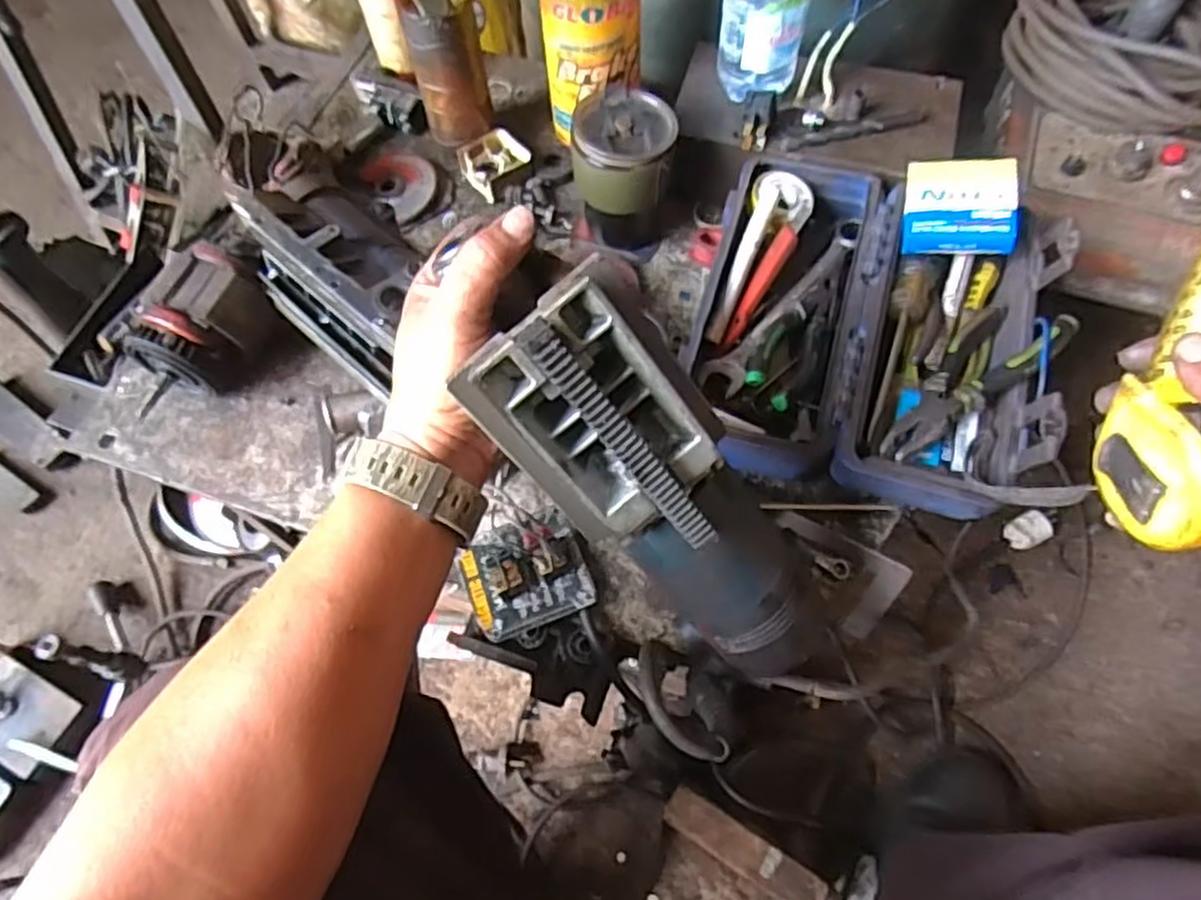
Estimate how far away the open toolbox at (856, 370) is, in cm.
58.4
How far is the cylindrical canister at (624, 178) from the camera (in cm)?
65.9
